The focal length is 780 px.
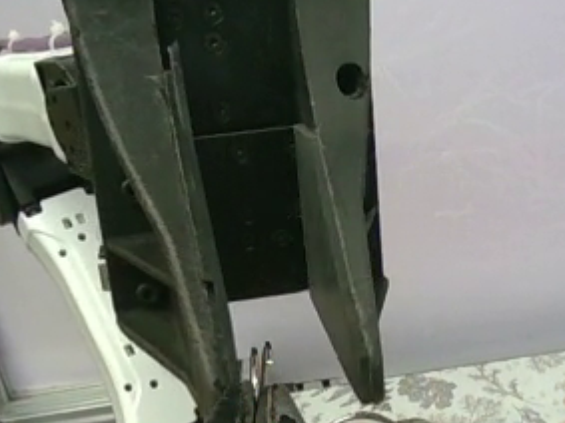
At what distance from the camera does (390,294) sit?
34.18 inches

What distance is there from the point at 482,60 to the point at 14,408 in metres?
0.620

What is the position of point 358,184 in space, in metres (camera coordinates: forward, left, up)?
(0.186, -0.018, 0.006)

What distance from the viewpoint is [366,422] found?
750 millimetres

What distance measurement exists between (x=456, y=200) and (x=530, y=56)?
157mm

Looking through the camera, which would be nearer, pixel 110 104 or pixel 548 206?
pixel 110 104

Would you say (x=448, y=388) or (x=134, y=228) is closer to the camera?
(x=134, y=228)

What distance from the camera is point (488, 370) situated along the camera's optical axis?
81.1 cm

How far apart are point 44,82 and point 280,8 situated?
20.0 cm

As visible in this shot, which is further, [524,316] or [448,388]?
[524,316]

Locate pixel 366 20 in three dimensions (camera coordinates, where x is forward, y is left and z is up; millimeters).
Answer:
(199, -20, 46)

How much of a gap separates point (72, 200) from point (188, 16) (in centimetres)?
39.1

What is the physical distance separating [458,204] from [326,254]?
0.675 meters

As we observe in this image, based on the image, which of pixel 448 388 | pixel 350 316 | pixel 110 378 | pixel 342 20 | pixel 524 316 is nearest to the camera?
pixel 350 316

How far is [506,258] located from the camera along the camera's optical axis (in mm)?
862

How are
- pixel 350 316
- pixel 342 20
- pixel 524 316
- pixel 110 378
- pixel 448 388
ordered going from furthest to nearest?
1. pixel 524 316
2. pixel 448 388
3. pixel 110 378
4. pixel 342 20
5. pixel 350 316

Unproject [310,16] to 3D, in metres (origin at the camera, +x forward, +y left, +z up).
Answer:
(0.197, -0.007, 0.047)

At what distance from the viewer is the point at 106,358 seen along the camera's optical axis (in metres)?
0.536

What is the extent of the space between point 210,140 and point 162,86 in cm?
2.5

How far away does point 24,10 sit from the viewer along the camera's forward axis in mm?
724

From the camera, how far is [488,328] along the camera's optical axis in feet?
2.929

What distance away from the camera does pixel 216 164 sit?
0.213 m

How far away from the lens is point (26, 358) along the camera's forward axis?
864 mm
